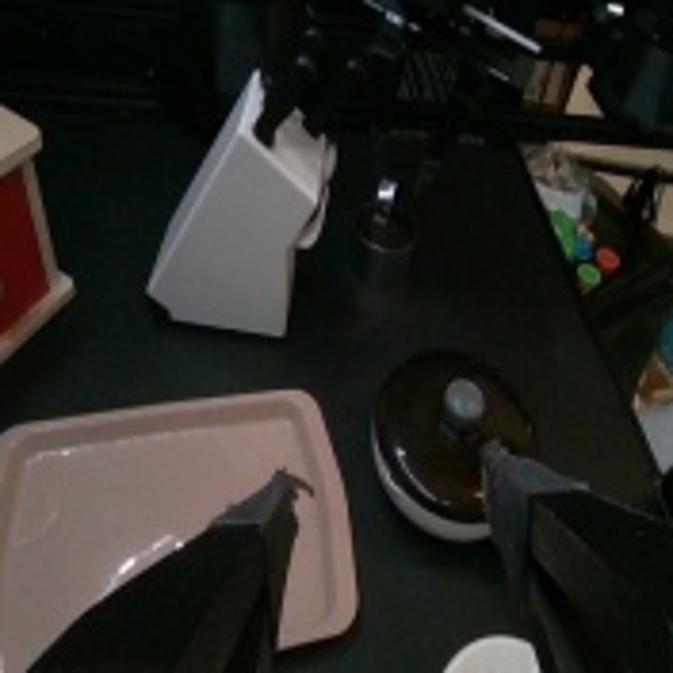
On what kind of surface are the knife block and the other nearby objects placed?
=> A dark, flat tabletop.
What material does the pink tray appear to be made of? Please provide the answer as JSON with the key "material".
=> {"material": "plastic"}
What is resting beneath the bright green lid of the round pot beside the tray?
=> The pot's lid is dark brown, not green.
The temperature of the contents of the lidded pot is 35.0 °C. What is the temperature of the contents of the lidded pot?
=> 35.0 °C
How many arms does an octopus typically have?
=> Eight.
Give me the depth of the pink slab at [139, 533]. (in centimetres)
=> About 38.8 cm
